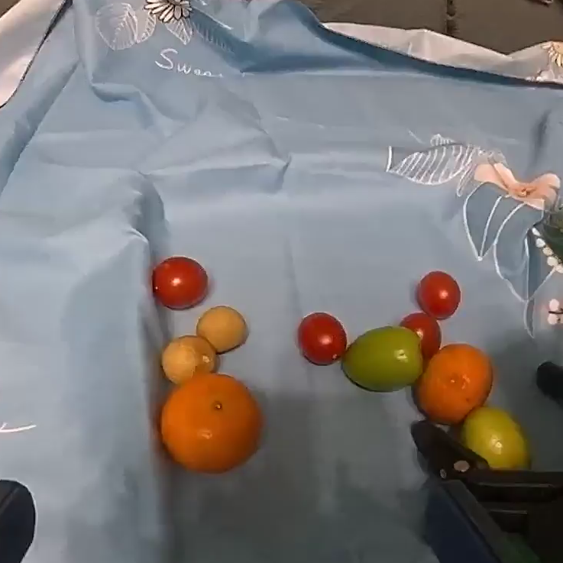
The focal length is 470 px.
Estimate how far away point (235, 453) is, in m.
0.197
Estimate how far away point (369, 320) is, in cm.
27.2
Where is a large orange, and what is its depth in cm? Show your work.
Position in the image: (210, 416)
Edges: (160, 423), (261, 423)
Size in pixels = 261 - 160 = 101 px
Actual size: about 4.4 cm
Depth = focal length * actual size / size in pixels = 470 * 4.4 / 101 = 20.5 cm
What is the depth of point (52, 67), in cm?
45.2
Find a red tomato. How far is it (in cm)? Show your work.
Position in the image: (180, 281)
Edges: (152, 283), (207, 283)
Size in pixels = 207 - 152 = 55 px
Actual size: about 3.2 cm
Depth = focal length * actual size / size in pixels = 470 * 3.2 / 55 = 27.3 cm
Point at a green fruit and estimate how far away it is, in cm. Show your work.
Position in the image: (380, 360)
Edges: (343, 366), (422, 353)
Size in pixels = sqrt((422 - 343)^2 + (366 - 353)^2) = 80 px
Actual size: about 4.1 cm
Depth = focal length * actual size / size in pixels = 470 * 4.1 / 80 = 24.1 cm
